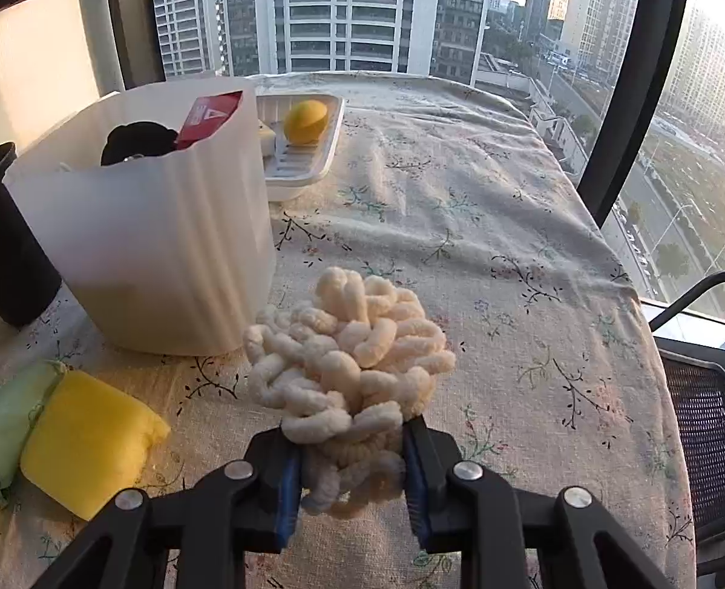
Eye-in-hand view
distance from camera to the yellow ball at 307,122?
326mm, roughly.

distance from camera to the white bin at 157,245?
126mm, roughly.

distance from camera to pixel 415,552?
129mm, roughly.

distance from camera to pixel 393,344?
104mm, roughly.

